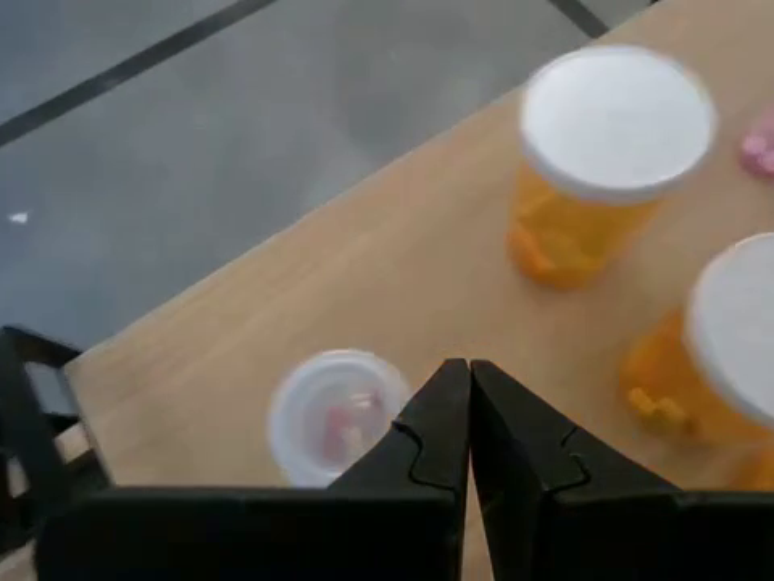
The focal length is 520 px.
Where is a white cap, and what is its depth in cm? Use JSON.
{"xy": [616, 113], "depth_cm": 12.4}
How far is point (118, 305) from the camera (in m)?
1.248
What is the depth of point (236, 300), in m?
0.182
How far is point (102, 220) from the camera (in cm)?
132.2
